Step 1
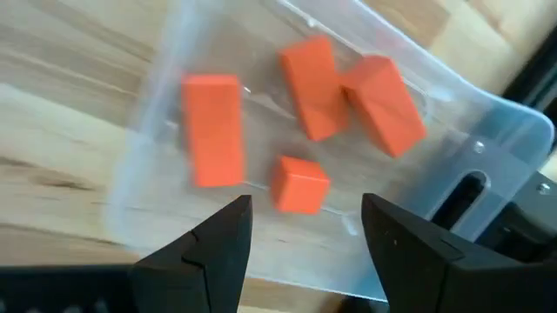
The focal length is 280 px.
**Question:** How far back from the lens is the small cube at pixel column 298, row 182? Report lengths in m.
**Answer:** 0.184 m

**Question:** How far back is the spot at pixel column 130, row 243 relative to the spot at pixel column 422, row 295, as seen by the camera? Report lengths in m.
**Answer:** 0.144 m

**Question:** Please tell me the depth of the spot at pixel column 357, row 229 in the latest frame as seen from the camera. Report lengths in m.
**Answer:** 0.267 m

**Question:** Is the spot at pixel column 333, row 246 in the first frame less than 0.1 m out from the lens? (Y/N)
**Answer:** N

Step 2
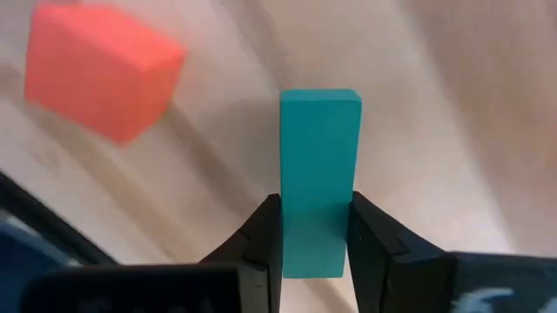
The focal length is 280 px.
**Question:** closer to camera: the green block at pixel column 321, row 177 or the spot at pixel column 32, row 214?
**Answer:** the green block at pixel column 321, row 177

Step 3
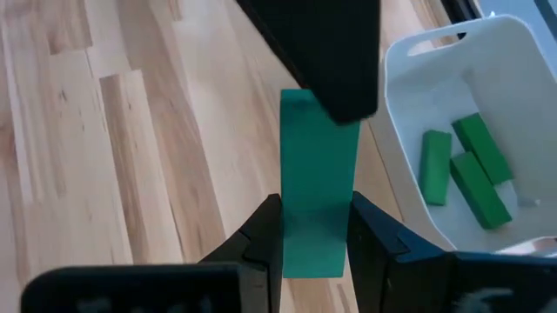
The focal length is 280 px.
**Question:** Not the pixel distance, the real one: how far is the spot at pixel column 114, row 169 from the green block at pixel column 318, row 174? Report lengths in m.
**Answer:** 0.258 m

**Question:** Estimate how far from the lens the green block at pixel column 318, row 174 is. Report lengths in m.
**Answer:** 0.090 m

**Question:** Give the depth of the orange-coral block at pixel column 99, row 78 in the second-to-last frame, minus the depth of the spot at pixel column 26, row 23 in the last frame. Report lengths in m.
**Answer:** -0.227 m

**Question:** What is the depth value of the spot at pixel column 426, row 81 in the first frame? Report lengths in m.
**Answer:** 0.213 m

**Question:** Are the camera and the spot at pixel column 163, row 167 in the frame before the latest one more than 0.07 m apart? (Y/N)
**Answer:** Y

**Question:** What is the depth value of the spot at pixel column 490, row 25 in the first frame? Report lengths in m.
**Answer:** 0.207 m

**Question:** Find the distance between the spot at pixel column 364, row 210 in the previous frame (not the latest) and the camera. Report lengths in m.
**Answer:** 0.088 m

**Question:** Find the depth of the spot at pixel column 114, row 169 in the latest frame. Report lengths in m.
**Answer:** 0.276 m

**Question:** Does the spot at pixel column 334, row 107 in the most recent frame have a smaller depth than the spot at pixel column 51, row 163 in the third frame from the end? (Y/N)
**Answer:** Y

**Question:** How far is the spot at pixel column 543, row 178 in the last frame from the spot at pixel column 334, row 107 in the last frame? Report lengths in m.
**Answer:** 0.304 m

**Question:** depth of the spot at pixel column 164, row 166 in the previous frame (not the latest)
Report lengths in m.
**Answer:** 0.124 m

